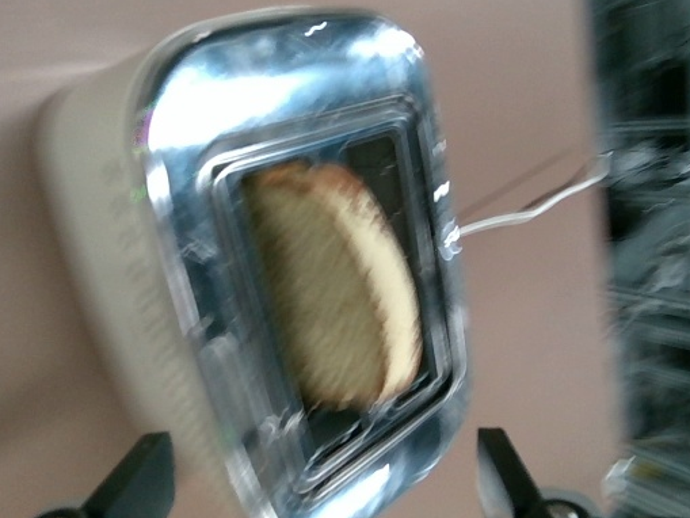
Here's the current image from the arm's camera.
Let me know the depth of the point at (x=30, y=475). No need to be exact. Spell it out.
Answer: thirty-three centimetres
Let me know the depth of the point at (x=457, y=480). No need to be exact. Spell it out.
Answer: sixty-two centimetres
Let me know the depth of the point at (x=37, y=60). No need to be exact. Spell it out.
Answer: thirty centimetres
